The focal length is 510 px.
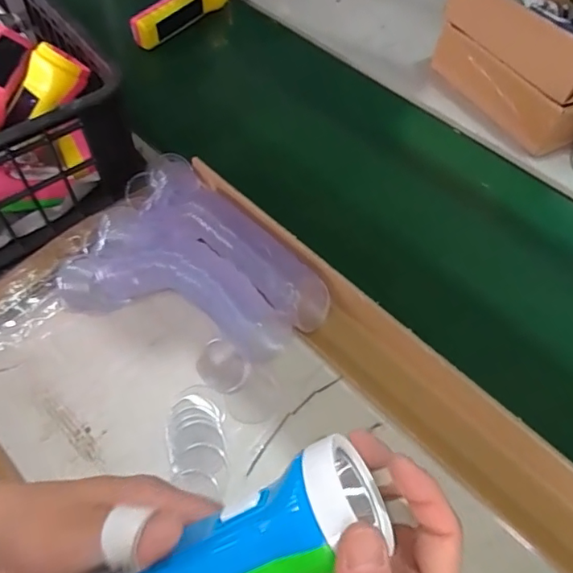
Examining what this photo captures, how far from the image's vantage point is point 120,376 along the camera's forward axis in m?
0.443

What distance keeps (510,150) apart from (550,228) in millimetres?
113

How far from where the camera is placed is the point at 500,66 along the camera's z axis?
0.583 meters

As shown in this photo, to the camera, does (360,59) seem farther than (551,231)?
Yes

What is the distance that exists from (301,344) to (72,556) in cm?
25.2

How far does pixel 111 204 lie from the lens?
51.1cm

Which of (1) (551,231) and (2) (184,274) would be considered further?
(1) (551,231)

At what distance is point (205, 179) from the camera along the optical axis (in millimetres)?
513

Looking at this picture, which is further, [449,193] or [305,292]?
[449,193]

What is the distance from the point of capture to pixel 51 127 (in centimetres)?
41.8

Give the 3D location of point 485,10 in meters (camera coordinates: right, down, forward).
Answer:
(0.239, -0.332, 0.580)

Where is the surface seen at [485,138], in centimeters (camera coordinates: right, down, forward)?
(25.7, -19.3, 64.1)

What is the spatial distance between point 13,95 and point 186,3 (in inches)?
12.49

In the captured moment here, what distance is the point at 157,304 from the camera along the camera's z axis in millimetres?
473

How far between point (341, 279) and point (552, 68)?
34.5 cm

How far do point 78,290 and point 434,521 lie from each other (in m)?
0.368

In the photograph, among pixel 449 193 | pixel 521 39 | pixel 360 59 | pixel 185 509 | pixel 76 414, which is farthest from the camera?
pixel 360 59

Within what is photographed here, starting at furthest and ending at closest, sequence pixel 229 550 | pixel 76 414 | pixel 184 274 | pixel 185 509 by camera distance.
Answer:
1. pixel 184 274
2. pixel 76 414
3. pixel 185 509
4. pixel 229 550

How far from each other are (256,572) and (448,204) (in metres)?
0.512

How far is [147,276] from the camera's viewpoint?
18.53 inches

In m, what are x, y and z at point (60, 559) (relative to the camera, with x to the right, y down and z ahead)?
(-0.101, 0.120, 0.240)

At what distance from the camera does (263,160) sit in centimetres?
68.3

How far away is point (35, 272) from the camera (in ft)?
1.548
